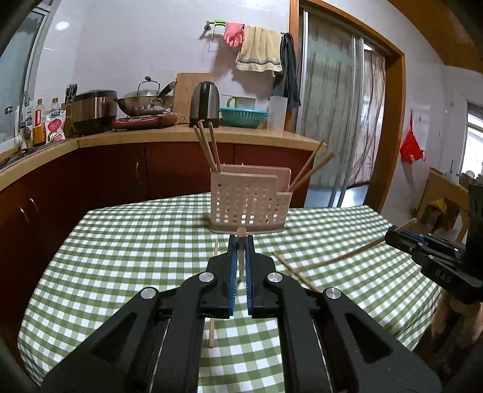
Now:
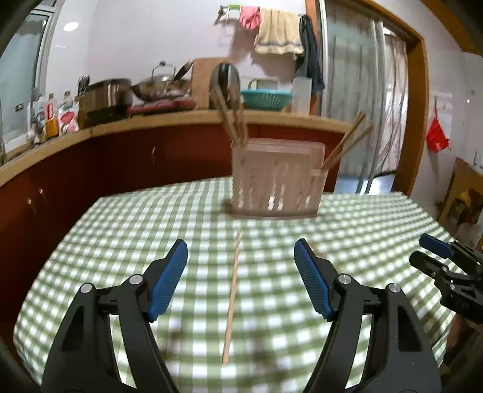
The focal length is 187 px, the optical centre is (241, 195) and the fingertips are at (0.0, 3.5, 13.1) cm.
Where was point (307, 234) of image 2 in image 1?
[274, 245]
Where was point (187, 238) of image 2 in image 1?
[173, 249]
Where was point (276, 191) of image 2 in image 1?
[247, 210]
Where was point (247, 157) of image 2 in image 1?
[223, 180]
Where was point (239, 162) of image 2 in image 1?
[216, 184]
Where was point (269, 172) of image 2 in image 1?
[241, 193]
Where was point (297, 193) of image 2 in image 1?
[265, 211]
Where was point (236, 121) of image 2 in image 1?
[212, 147]
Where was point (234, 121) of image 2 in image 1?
[210, 148]
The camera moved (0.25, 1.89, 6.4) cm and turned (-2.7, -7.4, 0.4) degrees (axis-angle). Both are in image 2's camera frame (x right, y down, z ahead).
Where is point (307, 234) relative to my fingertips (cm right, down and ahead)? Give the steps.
Same point in image 1: (274, 245)
Lens distortion: small
Corrected for the turn = (274, 245) rotated by (2.7, 7.4, -0.4) degrees = (299, 237)
Disparity in x = 299 - 307 = -8 px, too small to triangulate
Depth ≈ 33.2 cm
Right of the camera ≈ 12.6 cm
Down from the camera ≈ 7.3 cm
From the fingertips = (right, down, depth) - fingertips = (12.6, 7.3, 33.2) - (0.0, 3.5, 13.1) = (12.6, 3.8, 20.1) cm
Would closing now pinch that exact spot? no
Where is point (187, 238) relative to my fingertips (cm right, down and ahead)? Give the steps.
Same point in image 1: (173, 249)
Lens distortion: too large to triangulate
Depth ≈ 31.1 cm
Right of the camera ≈ -9.3 cm
Down from the camera ≈ 7.6 cm
From the fingertips = (right, down, depth) - fingertips = (-9.3, 7.6, 31.1) - (0.0, 3.5, 13.1) = (-9.3, 4.1, 18.0) cm
Would closing now pinch that exact spot? no
